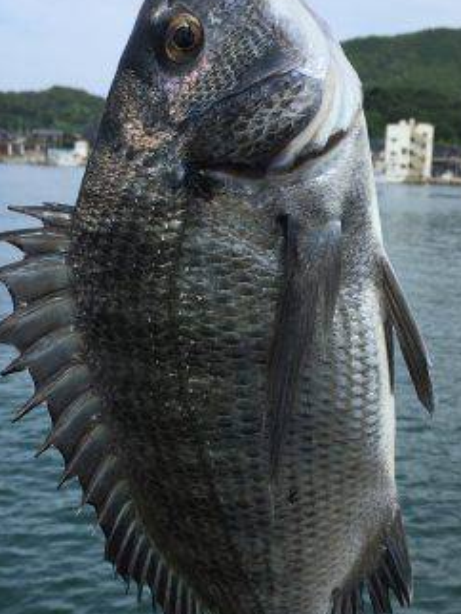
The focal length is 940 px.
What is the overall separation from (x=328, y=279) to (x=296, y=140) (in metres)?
0.35

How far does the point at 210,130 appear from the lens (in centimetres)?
237

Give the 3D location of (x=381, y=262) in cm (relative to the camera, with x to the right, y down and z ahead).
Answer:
(40, -12, 250)

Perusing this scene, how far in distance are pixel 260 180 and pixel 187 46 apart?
0.39 meters

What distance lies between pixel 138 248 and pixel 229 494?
2.27ft

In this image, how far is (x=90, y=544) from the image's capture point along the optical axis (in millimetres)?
10548

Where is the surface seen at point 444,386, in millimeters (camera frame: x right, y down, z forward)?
(4259, 1569, 18506)

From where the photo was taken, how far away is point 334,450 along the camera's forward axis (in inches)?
98.6

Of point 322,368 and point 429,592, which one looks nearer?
point 322,368

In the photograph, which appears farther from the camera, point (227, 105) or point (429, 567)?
point (429, 567)

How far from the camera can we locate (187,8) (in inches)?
95.7

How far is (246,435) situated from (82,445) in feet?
1.54

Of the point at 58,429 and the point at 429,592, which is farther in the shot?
the point at 429,592

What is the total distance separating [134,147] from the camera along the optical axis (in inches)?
95.4

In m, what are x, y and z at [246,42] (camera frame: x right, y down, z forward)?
(0.04, -0.66, 2.40)

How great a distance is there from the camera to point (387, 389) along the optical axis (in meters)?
2.54

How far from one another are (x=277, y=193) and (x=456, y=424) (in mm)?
14076

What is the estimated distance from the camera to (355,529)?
259 centimetres

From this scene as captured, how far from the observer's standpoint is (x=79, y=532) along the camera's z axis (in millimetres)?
10863

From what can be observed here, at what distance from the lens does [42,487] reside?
12.4 m

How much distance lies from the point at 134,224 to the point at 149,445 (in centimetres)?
59
